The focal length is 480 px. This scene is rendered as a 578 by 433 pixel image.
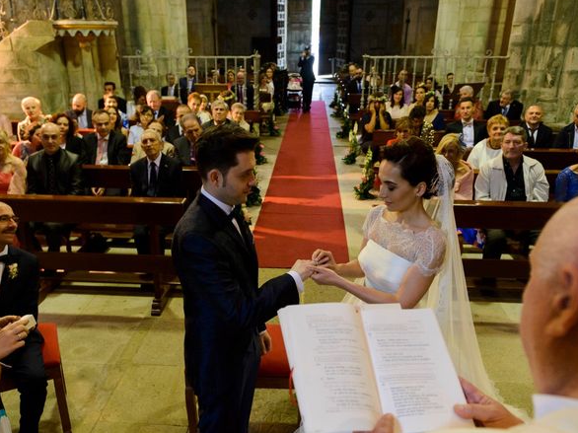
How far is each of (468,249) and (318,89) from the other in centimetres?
1881

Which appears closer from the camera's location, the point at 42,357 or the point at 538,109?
the point at 42,357

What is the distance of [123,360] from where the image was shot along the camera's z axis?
11.8 ft

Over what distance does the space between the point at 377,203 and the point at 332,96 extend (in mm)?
14170

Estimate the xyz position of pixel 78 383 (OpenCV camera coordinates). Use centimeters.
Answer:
(-148, 117, 336)

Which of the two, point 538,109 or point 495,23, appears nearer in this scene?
point 538,109

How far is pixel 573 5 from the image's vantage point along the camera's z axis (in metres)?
7.93

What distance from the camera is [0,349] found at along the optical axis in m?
2.13

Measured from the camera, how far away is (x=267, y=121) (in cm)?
1271

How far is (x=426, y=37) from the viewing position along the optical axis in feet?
59.0

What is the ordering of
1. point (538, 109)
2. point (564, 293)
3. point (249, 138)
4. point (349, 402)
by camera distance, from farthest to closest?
point (538, 109) → point (249, 138) → point (349, 402) → point (564, 293)

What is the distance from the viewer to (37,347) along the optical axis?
8.87 ft

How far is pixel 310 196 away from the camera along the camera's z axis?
302 inches

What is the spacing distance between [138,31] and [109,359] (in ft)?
35.0

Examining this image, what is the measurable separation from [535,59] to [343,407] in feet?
30.9

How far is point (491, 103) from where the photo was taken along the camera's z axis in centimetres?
917

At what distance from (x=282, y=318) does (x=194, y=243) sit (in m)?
0.51

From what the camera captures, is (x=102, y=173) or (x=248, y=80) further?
(x=248, y=80)

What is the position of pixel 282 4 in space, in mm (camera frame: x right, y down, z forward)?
(-248, -8112, 18574)

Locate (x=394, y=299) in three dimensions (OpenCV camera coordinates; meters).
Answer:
(0.52, 0.41, 2.40)

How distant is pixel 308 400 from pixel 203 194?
3.31ft

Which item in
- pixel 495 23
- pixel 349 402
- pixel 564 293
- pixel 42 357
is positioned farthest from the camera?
pixel 495 23

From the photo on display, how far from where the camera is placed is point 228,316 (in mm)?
1978
